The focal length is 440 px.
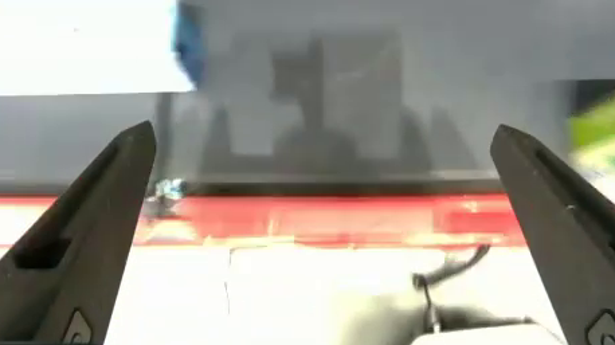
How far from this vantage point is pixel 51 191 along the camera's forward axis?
0.222 m

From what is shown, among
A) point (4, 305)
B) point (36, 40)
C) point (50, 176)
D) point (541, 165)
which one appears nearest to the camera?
point (4, 305)

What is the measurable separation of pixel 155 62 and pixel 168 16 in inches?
0.86

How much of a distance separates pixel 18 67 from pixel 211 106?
0.308 ft

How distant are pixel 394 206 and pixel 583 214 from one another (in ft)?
0.414

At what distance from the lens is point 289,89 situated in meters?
0.229

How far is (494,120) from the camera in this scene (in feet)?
0.730

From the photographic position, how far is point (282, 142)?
0.223 metres

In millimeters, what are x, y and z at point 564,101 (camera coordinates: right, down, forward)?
(130, -36, 223)

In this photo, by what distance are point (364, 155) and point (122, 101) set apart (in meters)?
0.131

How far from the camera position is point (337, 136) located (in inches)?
8.78

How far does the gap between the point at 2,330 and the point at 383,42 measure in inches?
8.23

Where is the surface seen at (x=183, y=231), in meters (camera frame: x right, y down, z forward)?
(-0.066, 0.031, 0.231)

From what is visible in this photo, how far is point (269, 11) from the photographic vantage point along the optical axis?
237mm

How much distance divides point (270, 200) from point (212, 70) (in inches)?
3.01

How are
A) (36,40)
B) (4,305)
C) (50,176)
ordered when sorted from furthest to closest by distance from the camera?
(50,176) → (36,40) → (4,305)

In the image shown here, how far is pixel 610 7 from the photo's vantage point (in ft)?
0.754

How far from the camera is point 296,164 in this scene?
221mm

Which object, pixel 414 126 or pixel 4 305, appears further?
pixel 414 126

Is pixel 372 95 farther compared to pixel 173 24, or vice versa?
pixel 372 95

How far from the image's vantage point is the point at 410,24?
23.3 centimetres

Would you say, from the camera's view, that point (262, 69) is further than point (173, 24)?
Yes

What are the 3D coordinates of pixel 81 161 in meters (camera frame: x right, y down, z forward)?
(-0.118, -0.006, 0.224)
